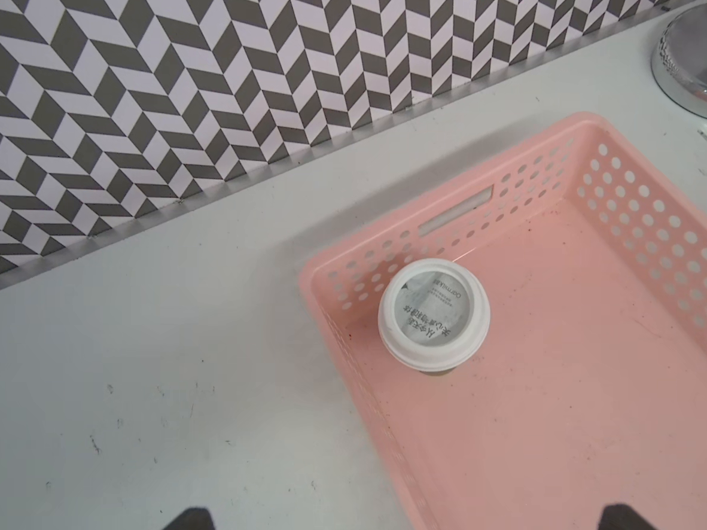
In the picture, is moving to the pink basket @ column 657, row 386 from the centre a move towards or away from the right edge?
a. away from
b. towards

b.

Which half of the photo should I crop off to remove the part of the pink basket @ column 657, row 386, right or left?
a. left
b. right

b.

